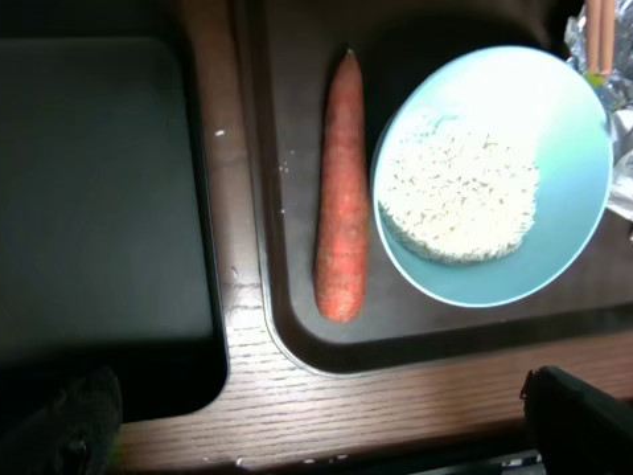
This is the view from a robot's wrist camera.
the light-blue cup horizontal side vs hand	right
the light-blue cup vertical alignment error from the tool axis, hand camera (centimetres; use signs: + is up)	5
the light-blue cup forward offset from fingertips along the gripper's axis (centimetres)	15
